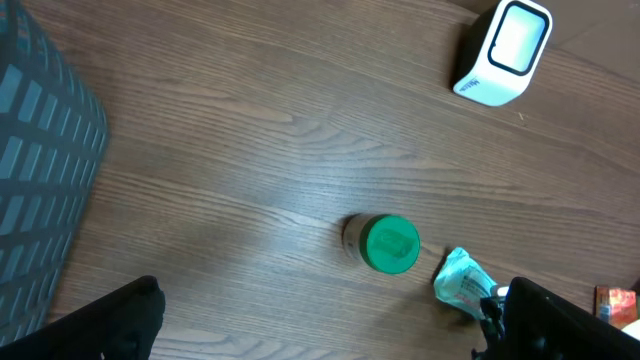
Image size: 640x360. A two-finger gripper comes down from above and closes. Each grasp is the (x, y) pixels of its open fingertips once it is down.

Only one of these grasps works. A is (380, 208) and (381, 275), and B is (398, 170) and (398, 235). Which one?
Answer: A

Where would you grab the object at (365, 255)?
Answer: [[373, 278], [389, 207]]

